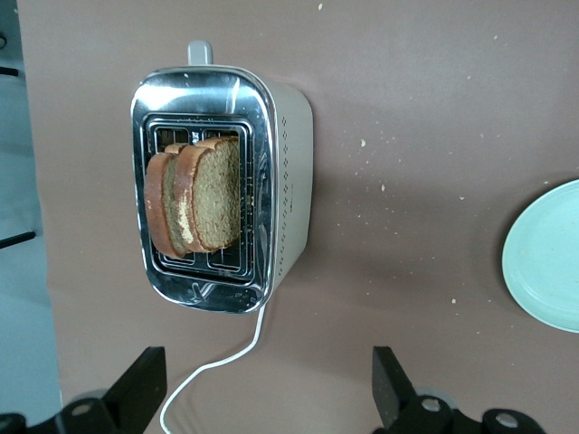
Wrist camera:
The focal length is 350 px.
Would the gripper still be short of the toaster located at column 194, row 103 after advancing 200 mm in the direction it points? nope
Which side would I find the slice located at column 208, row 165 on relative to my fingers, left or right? left
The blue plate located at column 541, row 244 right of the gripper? yep
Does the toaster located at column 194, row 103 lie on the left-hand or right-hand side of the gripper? left
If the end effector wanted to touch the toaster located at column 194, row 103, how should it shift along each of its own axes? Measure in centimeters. left: 8.0 / up: 15.5 / forward: 16.9
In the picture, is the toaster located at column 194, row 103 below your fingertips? nope
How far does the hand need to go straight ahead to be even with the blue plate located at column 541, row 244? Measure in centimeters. 27.2
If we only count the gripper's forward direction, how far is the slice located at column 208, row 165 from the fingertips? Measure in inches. 6.2
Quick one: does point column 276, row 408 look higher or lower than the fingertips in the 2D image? lower
